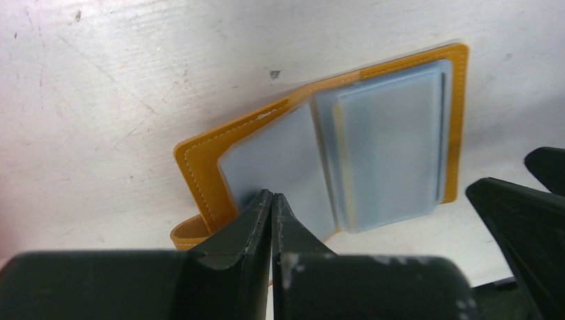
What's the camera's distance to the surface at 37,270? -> 0.031 m
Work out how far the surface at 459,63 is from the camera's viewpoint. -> 0.160 m
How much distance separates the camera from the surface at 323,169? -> 0.176 m
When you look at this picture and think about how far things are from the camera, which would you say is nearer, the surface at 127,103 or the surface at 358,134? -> the surface at 127,103
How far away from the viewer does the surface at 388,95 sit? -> 0.158 m
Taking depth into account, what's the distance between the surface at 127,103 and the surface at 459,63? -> 0.171 m
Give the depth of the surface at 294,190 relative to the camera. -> 0.165 m
